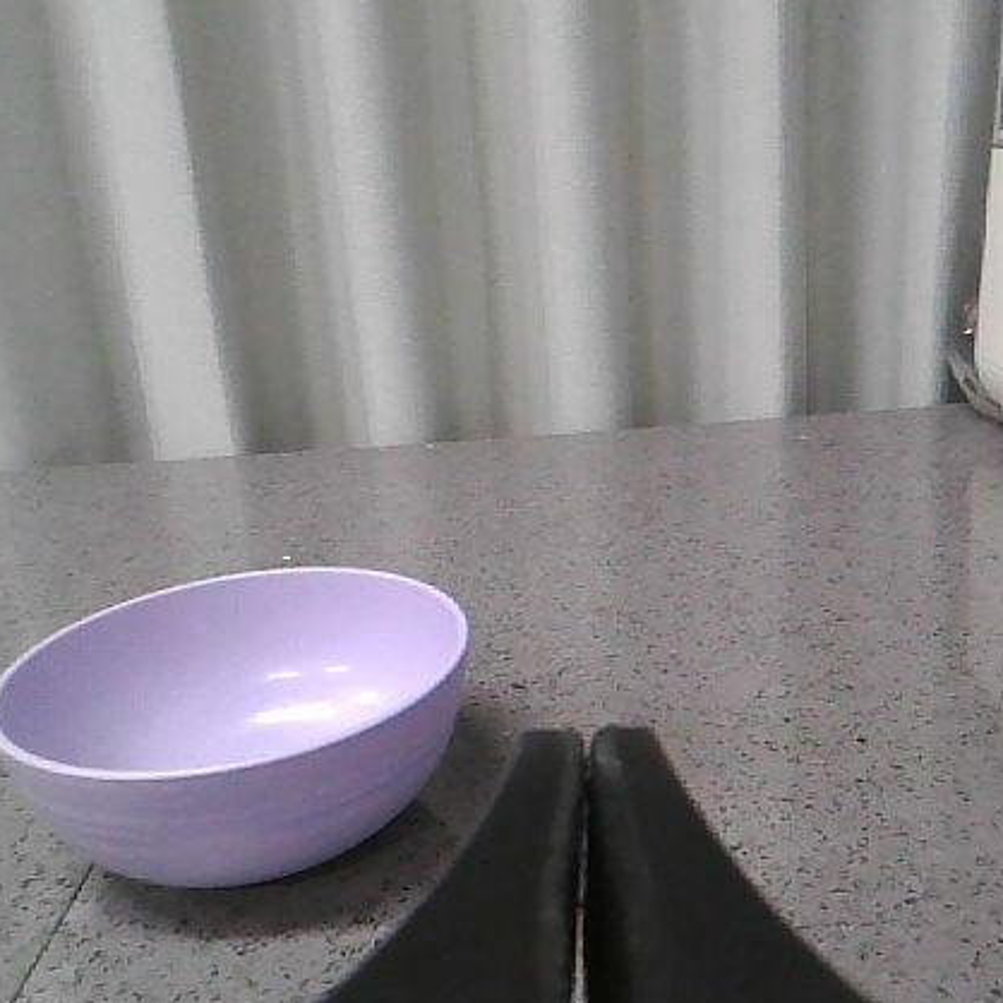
For the lavender bowl, the width is 12 centimetres.
